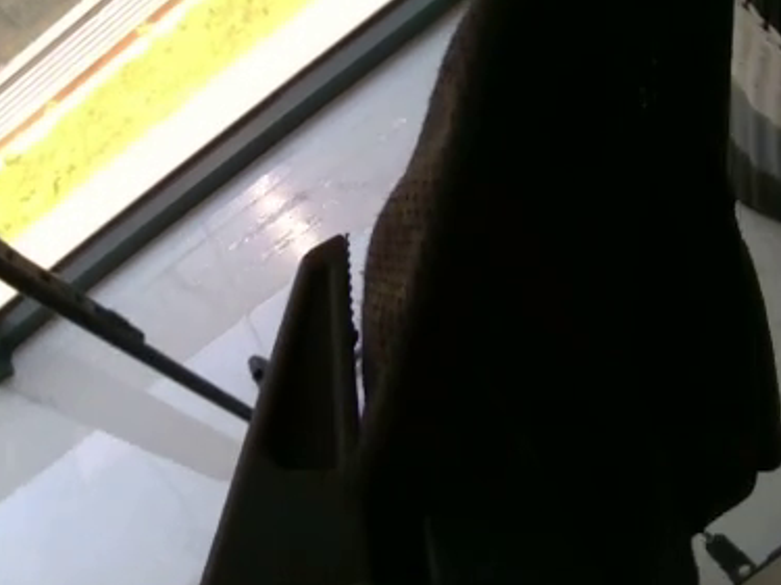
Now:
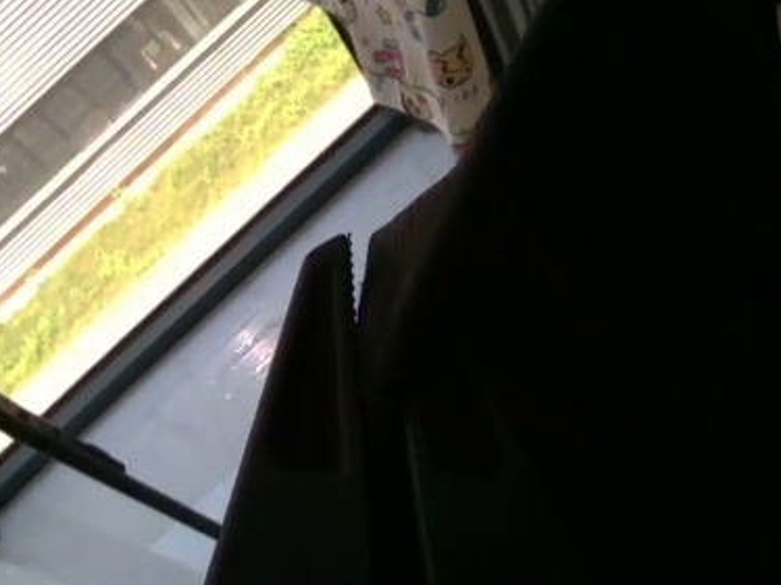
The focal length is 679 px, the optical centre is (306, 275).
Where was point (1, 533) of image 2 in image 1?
[15, 370]
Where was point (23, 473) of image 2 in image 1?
[39, 316]
